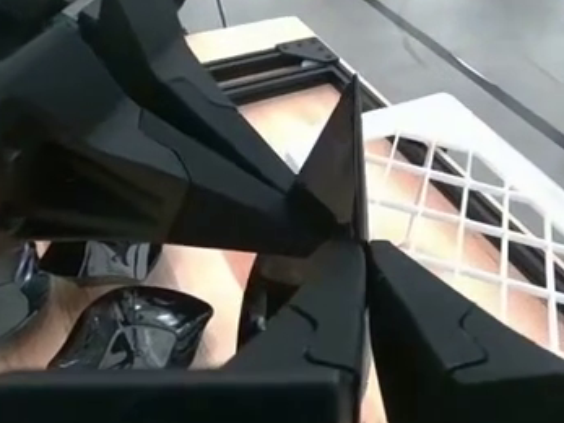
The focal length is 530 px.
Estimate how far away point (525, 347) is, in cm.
6.3
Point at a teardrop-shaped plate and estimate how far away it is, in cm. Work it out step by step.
Pixel: (95, 262)
Opposite edges: (39, 263), (156, 263)
Size in the image = 156 - 39 = 117 px
True size ~ 9.4 cm
Depth = focal length * true size / size in the image = 530 * 9.4 / 117 = 42.6 cm
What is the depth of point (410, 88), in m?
2.287
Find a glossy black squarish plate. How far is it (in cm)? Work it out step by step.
Pixel: (138, 329)
Opposite edges: (73, 327), (203, 327)
Size in the image = 203 - 73 = 130 px
True size ~ 9.7 cm
Depth = focal length * true size / size in the image = 530 * 9.7 / 130 = 39.5 cm
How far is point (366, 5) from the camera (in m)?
2.838
